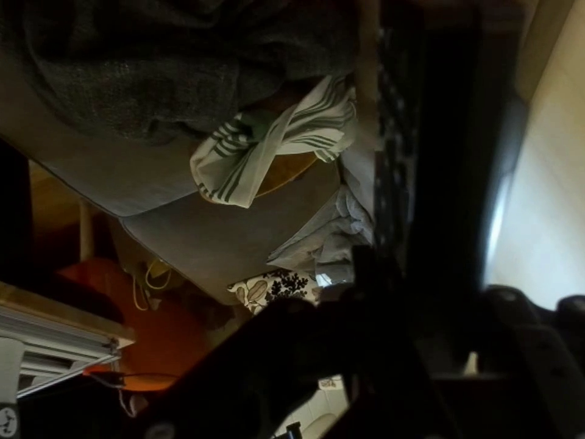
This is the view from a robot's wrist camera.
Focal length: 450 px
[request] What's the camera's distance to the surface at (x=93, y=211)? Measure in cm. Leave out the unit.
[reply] 156
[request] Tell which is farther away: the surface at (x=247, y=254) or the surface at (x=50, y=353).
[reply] surface at (x=247, y=254)
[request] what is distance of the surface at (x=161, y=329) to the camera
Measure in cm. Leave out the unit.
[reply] 160
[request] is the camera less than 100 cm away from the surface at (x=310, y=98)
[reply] yes
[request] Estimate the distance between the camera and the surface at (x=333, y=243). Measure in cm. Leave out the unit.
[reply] 141
